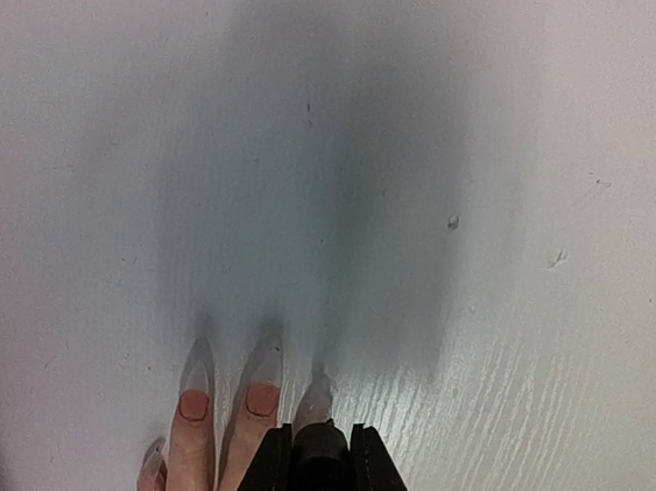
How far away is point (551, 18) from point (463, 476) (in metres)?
0.19

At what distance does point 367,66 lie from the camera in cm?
12.7

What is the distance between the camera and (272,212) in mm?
133

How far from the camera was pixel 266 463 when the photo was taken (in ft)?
0.24

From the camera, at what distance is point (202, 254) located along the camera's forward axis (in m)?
0.14

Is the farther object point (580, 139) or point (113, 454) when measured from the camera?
point (113, 454)

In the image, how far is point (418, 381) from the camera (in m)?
0.14

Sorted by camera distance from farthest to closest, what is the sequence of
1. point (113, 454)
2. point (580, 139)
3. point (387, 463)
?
point (113, 454) > point (580, 139) > point (387, 463)

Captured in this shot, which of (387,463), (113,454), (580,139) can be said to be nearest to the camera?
(387,463)

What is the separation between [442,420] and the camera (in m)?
0.14

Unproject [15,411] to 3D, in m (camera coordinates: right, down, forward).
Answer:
(-0.162, 0.087, 0.149)

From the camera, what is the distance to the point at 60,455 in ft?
0.49

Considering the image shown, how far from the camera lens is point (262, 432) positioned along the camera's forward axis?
12.2cm

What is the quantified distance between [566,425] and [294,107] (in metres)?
0.17

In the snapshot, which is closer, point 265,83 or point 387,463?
point 387,463

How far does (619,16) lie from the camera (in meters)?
0.12

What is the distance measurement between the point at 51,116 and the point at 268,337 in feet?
0.43

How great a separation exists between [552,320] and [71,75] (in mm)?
217

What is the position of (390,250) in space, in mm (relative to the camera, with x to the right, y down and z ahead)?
(21, 2, 132)

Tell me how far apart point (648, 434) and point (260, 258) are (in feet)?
0.64

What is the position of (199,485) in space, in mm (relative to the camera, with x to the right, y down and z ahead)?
(-46, 86, 119)

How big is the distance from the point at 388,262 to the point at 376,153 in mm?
37
